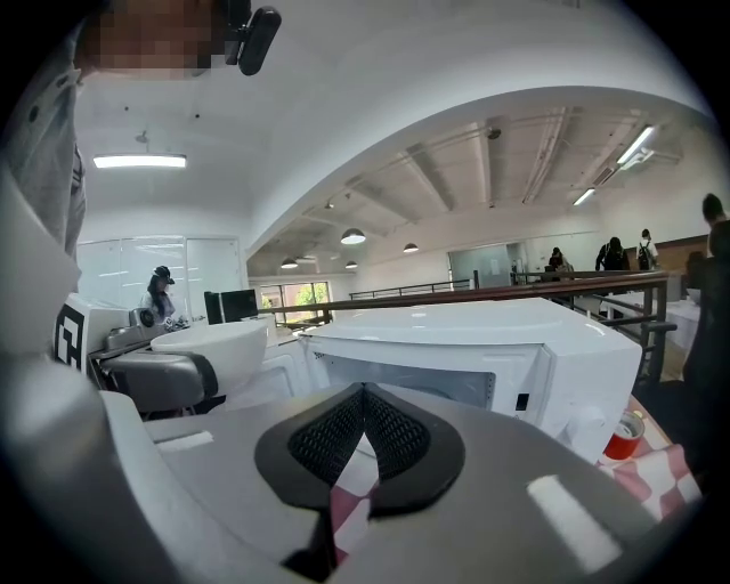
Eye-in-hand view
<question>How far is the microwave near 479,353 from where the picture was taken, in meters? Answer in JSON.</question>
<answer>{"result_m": 0.15}</answer>
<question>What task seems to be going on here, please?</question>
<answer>It looks as though a white bowl is being moved to or from an open microwave using grippers.</answer>
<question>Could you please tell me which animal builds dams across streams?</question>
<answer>The beaver</answer>
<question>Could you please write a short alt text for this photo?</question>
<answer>Fisheye view past a black gripper of a white microwave with its door open and a white bowl beside it, in a large white room.</answer>
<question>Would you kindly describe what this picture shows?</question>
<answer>A wide-angle view from above a black gripper shows a white microwave, a white bowl by another gripper on the left, a red round object and a red-and-white checked cloth on the right, and several people in the background of a bright room.</answer>
